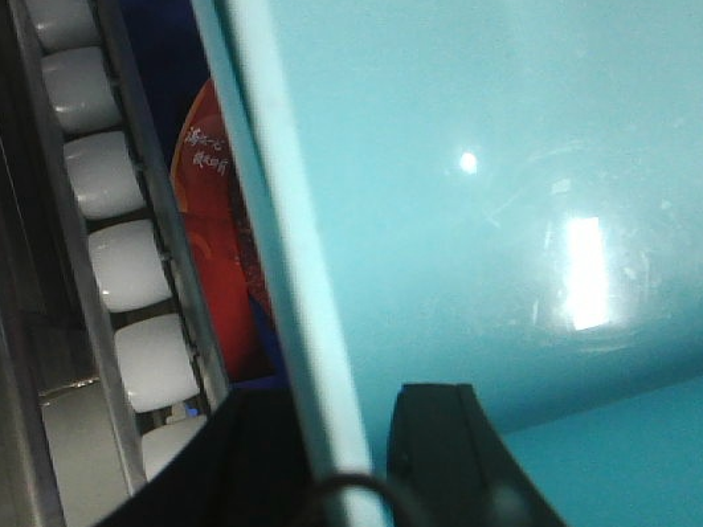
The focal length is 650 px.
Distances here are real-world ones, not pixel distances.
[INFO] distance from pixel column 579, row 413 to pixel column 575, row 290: 0.039 metres
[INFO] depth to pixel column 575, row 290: 0.203 metres
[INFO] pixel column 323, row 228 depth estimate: 0.181 metres
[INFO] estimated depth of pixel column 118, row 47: 0.268 metres
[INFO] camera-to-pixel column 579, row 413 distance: 0.208 metres
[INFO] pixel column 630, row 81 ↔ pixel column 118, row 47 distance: 0.196 metres
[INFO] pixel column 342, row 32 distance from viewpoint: 0.179 metres
